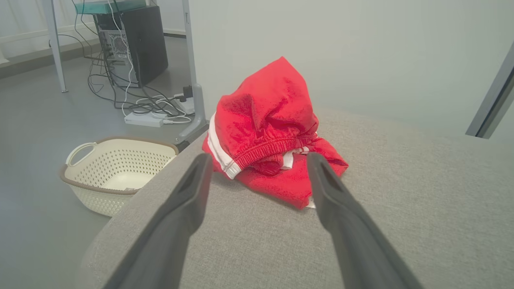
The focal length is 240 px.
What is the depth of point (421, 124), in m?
0.74
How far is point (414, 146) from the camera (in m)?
0.39
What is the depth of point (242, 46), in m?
0.84
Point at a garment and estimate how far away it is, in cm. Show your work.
Location: (268, 137)
Edges: (238, 87), (305, 206)
Size in the image = √((305 - 238)² + (206 - 87)²) = 137 px
True size ≈ 17.1 cm
Depth = focal length × true size / size in the image = 240 × 17.1 / 137 = 30.0 cm
